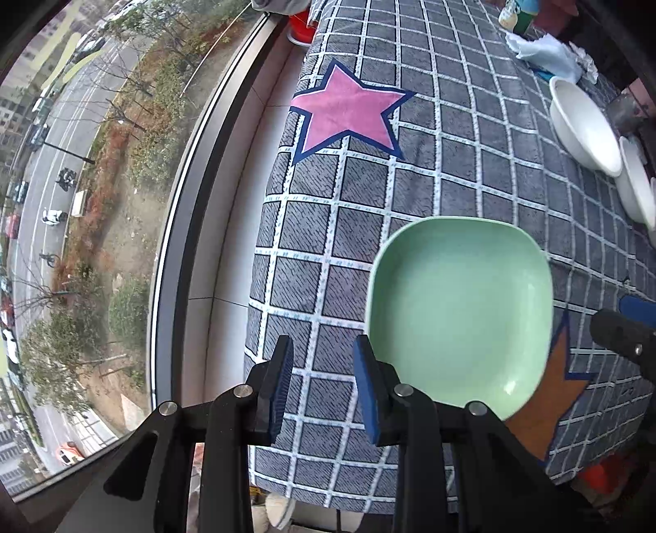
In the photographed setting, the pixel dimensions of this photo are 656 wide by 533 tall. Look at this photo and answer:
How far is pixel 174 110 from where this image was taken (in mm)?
551

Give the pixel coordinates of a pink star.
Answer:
(349, 115)

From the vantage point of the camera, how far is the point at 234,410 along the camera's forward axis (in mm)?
65

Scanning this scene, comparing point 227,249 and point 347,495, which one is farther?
point 227,249

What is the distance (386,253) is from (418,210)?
0.149 feet

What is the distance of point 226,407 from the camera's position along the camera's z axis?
0.216 ft

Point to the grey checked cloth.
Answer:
[451, 143]

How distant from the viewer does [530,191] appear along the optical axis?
0.478 feet

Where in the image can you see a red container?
[301,27]

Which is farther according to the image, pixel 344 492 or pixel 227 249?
pixel 227 249

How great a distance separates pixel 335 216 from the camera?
0.548ft

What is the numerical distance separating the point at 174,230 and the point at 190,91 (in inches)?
20.35

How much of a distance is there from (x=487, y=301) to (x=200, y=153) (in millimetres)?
537

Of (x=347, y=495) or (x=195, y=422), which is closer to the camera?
(x=195, y=422)

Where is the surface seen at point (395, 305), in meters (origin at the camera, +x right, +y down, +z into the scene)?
(0.046, 0.016, 0.154)

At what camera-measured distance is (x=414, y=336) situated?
15.2 centimetres

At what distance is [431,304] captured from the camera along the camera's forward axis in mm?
152

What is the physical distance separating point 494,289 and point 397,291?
0.071 meters

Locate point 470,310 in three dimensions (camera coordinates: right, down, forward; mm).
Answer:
(98, 21, 148)

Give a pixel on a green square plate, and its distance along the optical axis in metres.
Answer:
(458, 311), 0.149 metres

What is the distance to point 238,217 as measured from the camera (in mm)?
571
